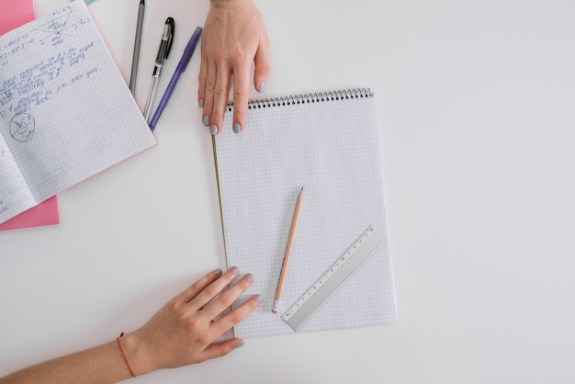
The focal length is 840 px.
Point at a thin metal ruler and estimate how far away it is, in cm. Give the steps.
Pixel: (333, 278)
Endpoints: (288, 323), (379, 231)
Apparent span = sqrt((379 - 288)^2 + (323 - 231)^2) = 129 px
Actual span ≈ 16.4 cm
Distance = focal length * actual span / apparent span = 840 * 16.4 / 129 = 106.8 cm
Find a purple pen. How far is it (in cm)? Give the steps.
Pixel: (176, 75)
Endpoints: (150, 129), (200, 28)
Apparent span = sqrt((200 - 150)^2 + (129 - 28)^2) = 113 px
Actual span ≈ 14.3 cm
Distance = focal length * actual span / apparent span = 840 * 14.3 / 113 = 106.3 cm
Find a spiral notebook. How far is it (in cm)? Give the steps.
Pixel: (325, 214)
Endpoints: (294, 96), (318, 330)
Apparent span = sqrt((318 - 294)^2 + (330 - 96)^2) = 235 px
Actual span ≈ 29.7 cm
Distance = focal length * actual span / apparent span = 840 * 29.7 / 235 = 106.2 cm
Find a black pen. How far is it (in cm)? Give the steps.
Pixel: (160, 62)
Endpoints: (146, 120), (172, 18)
Apparent span = sqrt((172 - 146)^2 + (120 - 18)^2) = 105 px
Actual span ≈ 13.3 cm
Distance = focal length * actual span / apparent span = 840 * 13.3 / 105 = 106.4 cm
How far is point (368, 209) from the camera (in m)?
1.06
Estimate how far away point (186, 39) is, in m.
1.07
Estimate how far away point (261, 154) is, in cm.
106.0
